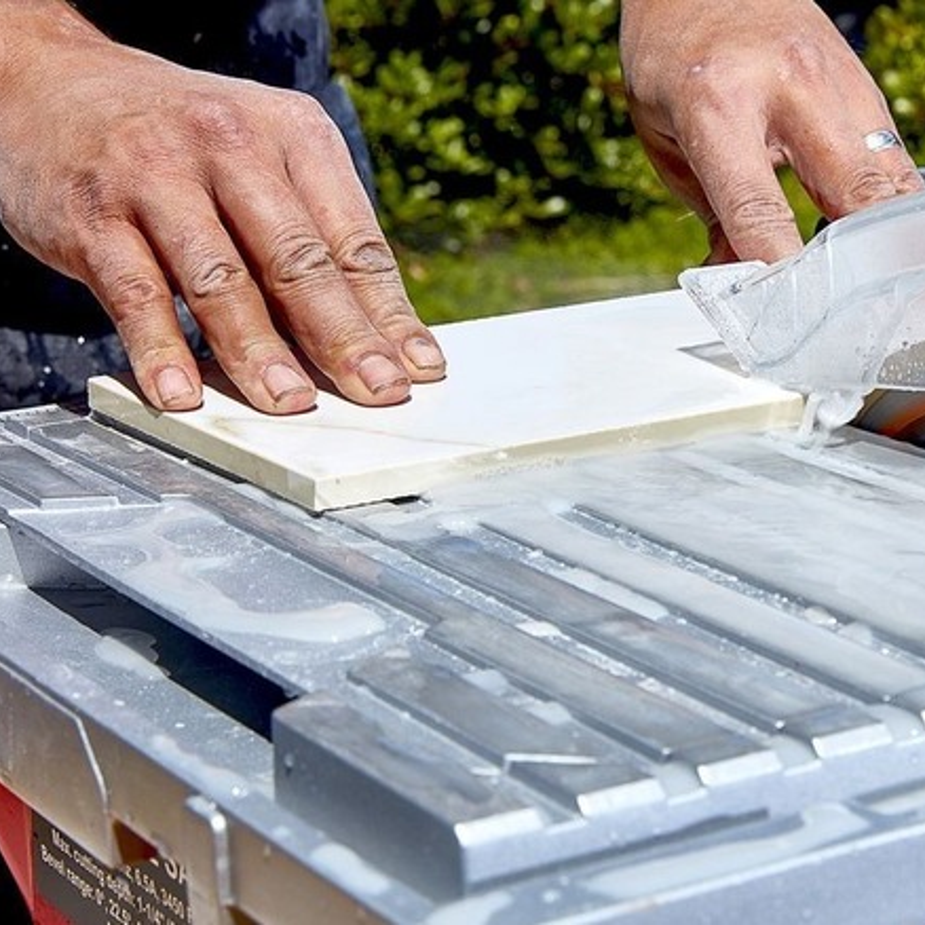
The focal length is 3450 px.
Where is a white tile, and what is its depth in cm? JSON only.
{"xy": [482, 406], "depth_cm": 112.5}
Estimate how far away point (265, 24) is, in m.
1.480
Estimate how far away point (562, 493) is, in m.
1.053
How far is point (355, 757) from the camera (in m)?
0.851
